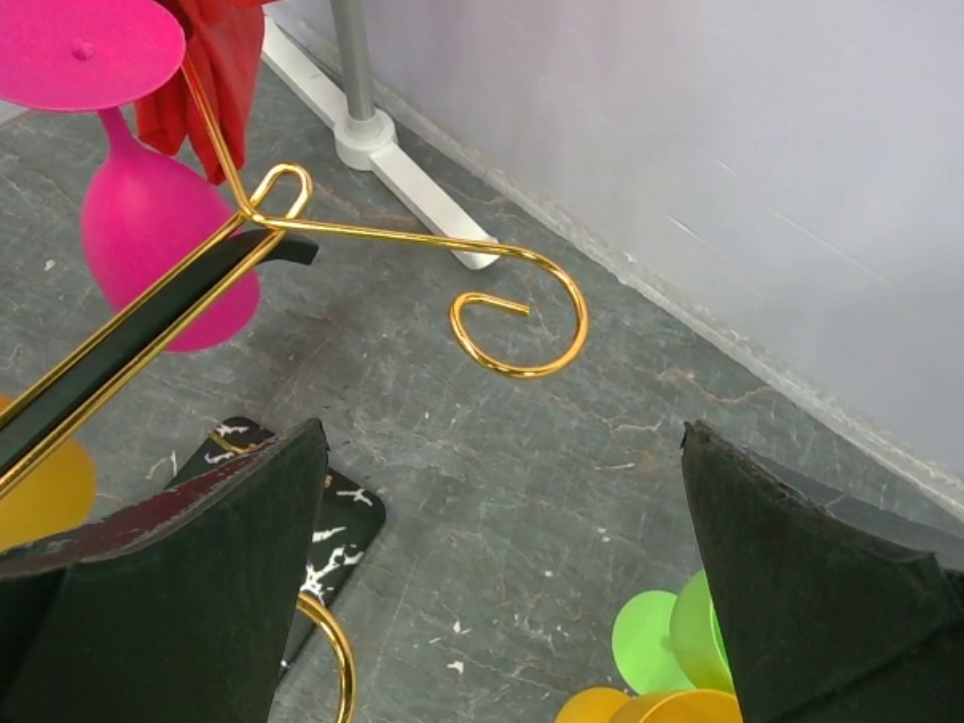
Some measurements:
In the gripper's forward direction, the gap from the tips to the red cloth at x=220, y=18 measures twenty-five centimetres.
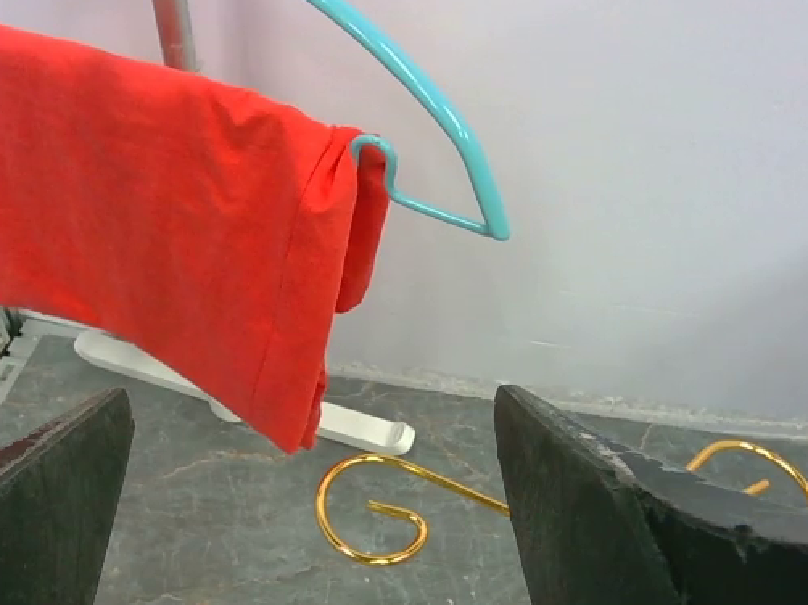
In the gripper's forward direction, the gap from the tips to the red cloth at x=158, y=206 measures twenty centimetres.
